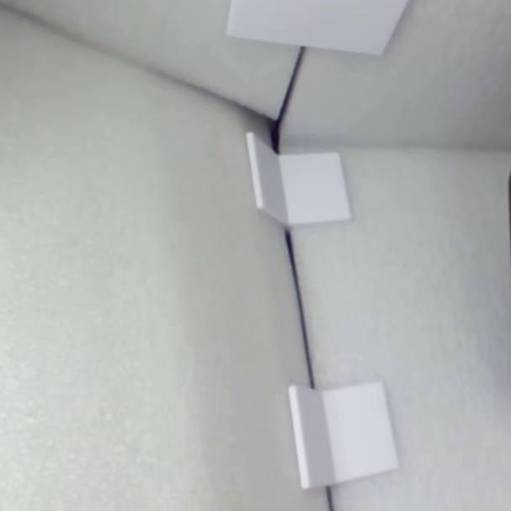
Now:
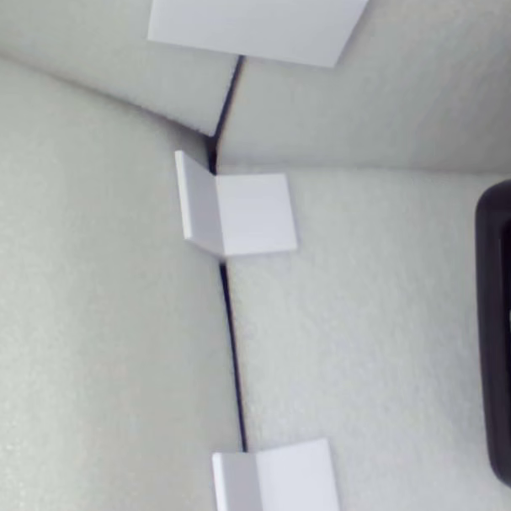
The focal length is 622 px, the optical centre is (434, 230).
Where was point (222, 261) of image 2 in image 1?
[287, 229]
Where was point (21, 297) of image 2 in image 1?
[137, 250]
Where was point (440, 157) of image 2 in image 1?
[477, 134]
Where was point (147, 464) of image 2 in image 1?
[238, 389]
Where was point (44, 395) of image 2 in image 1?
[159, 327]
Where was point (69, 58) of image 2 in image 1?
[160, 54]
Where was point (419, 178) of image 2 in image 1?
[458, 155]
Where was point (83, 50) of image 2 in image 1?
[172, 46]
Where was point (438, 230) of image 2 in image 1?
[475, 201]
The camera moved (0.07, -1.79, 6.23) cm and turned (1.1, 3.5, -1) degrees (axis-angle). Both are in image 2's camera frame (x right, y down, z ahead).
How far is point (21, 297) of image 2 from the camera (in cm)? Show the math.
In image 1: (137, 250)
Lens distortion: small
Without the rotation = (137, 250) rotated by (-1.1, -3.5, 1) degrees = (88, 257)
Parallax in x = 88 - 21 = 67 px
Pixels from centre = 88 - 434 = -346 px
Depth = (focal length × move right - pixels from centre × move ahead) / parallax = (622 × 0.07 - (-346) × 6.23) / 67 = (43.54 - (-2155.58)) / 67 = 2199.12 / 67 = 32.8 cm
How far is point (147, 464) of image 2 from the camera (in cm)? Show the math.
In image 1: (238, 389)
Lens distortion: small
Without the rotation = (238, 389) rotated by (-1.1, -3.5, 1) degrees = (191, 402)
Parallax in y = 402 - 464 = -62 px
Pixels from centre = 402 - 230 = 172 px
Depth = (focal length × move down - pixels from centre × move ahead) / parallax = (622 × (-1.79) - 172 × 6.23) / (-62) = (-1113.38 - 1071.56) / (-62) = -2184.94 / (-62) = 35.2 cm
